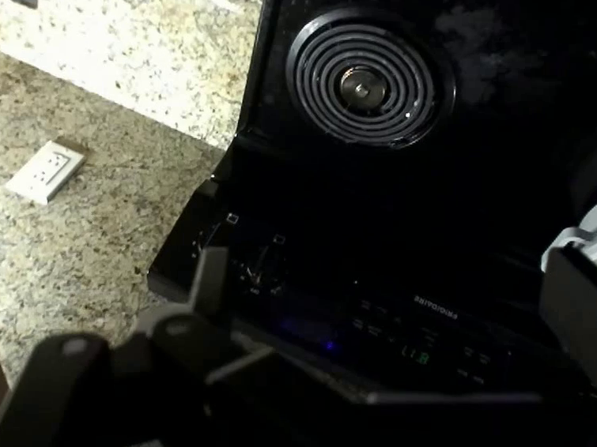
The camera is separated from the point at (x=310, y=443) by 3.1 inches.
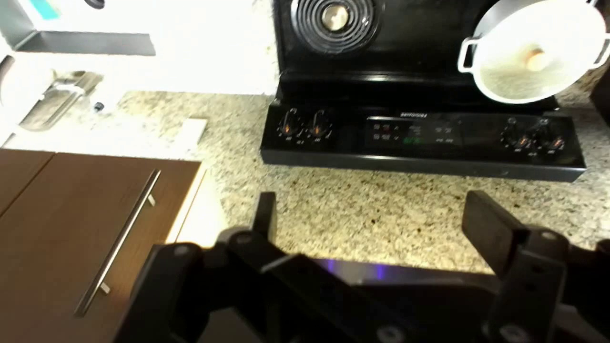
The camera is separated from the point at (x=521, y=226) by 5.0 inches.
